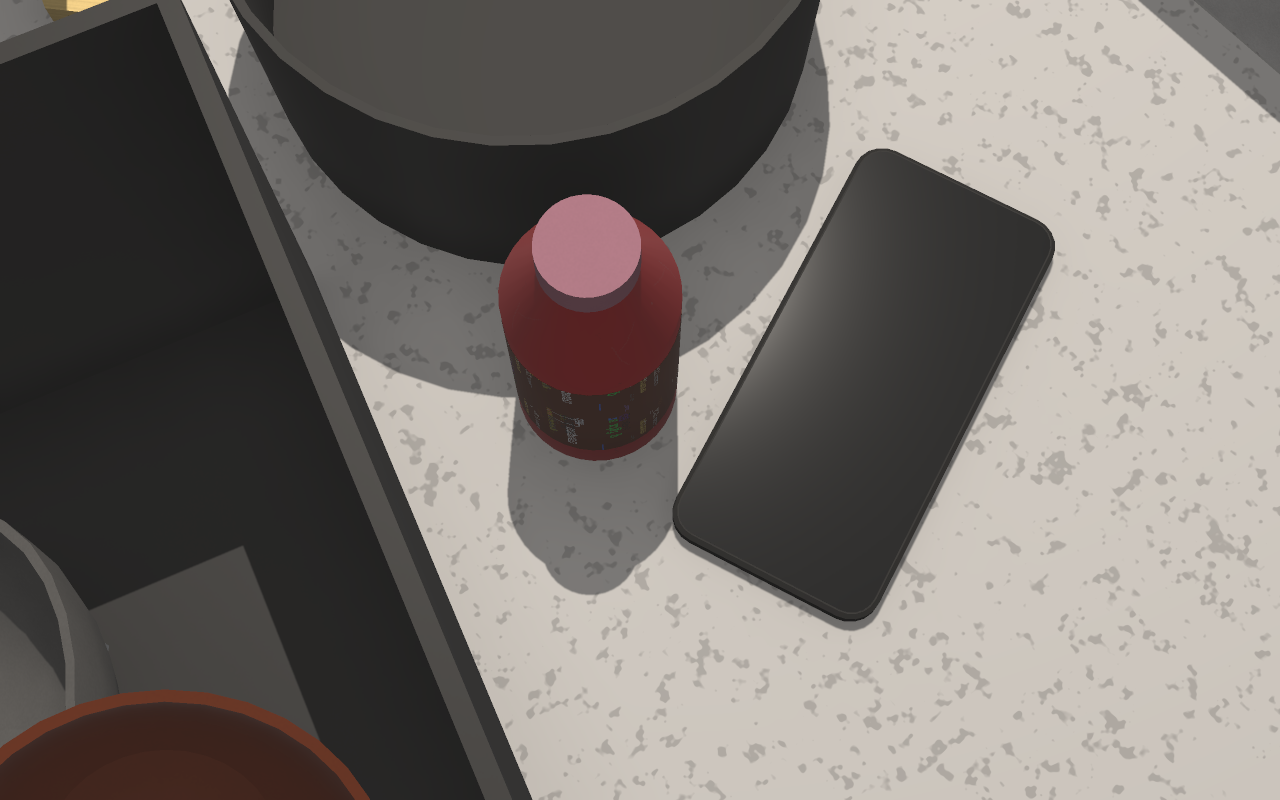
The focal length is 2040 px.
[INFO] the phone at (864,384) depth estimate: 68.4 centimeters
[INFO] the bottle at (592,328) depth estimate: 57.6 centimeters
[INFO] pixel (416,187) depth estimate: 64.5 centimeters
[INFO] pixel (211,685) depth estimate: 66.3 centimeters
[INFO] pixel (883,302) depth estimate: 69.1 centimeters
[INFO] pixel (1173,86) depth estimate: 72.1 centimeters
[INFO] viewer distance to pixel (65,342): 65.4 centimeters
